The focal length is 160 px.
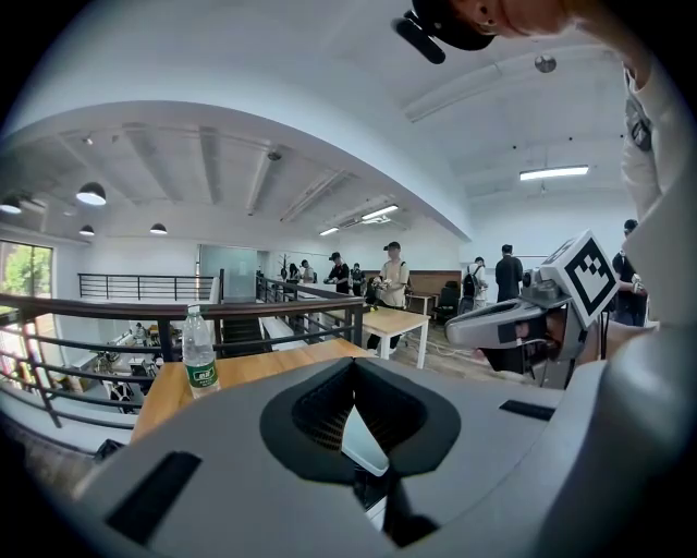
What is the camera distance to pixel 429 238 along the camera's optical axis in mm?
4333

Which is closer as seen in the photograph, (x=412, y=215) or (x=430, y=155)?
(x=430, y=155)

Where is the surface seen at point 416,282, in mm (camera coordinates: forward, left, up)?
(4762, -2003, -142)

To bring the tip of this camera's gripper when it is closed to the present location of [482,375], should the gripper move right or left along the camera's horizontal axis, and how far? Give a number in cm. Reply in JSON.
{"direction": "right", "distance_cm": 164.1}

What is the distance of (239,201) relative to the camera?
4443 mm

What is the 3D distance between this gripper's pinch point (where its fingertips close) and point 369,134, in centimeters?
189.9

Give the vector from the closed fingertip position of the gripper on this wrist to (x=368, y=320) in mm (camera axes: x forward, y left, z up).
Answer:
(1442, -170, -361)

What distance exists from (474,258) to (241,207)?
702.1cm

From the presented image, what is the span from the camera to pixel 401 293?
2.349m

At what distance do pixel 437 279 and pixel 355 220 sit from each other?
2888 mm

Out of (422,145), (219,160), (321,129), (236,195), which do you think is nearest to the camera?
(321,129)

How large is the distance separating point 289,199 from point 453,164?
4.443 meters

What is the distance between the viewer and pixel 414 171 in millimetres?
1750

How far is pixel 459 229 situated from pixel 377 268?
3.132 meters

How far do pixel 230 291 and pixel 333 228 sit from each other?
165.84 inches

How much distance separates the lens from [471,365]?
180.8 cm

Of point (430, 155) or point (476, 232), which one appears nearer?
point (430, 155)

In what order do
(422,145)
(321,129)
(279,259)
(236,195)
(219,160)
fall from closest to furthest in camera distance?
(321,129), (422,145), (219,160), (236,195), (279,259)

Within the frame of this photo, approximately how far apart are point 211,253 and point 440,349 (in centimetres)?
676.1

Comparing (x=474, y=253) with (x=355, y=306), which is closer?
(x=355, y=306)

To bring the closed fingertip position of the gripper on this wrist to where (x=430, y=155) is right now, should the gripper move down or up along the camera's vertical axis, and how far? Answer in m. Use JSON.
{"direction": "up", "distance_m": 1.980}

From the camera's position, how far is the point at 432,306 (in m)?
4.176

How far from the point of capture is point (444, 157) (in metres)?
2.378

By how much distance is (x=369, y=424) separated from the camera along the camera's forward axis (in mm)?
81

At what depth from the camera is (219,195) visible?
12.999 feet

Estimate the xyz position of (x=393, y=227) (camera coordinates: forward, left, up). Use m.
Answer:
(5.238, -1.445, 1.694)

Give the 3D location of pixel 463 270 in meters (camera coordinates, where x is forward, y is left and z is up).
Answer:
(3.644, -2.829, 0.183)
